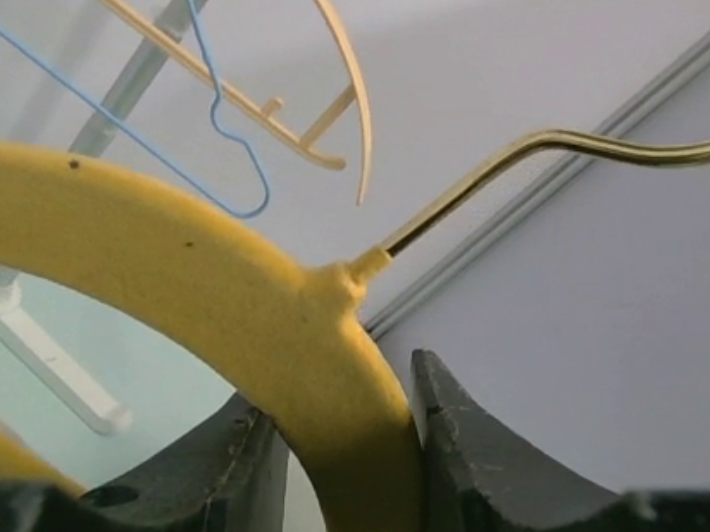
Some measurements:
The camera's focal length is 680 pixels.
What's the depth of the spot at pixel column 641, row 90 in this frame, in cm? 94.7 centimeters
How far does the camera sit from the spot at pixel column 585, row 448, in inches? 35.0 inches
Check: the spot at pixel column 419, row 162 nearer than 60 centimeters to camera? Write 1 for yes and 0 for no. 0
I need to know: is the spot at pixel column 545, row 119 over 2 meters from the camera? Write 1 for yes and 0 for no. 0
